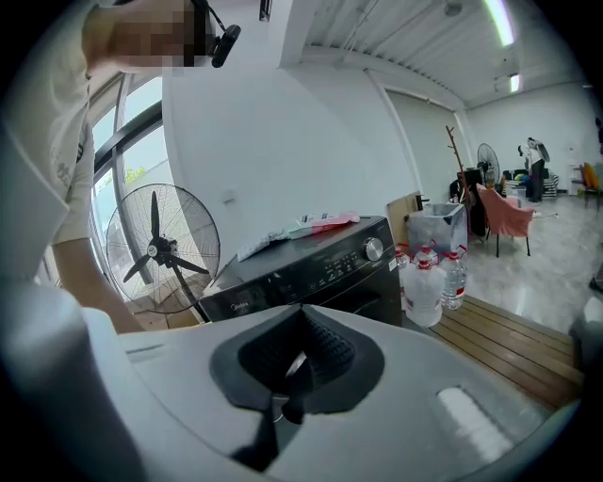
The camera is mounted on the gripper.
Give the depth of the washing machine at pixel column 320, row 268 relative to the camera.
About 34.0 centimeters

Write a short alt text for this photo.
A fisheye view over a gripper shows a dark Midea appliance, a black fan and clear bottles in a white-walled room.

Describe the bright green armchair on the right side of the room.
The chair is pink, not green.

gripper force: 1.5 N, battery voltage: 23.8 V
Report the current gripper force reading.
The gripper force reads 1.5 N.

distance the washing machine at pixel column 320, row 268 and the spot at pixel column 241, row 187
About 90.5 centimeters

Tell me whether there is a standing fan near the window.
Yes, there is.

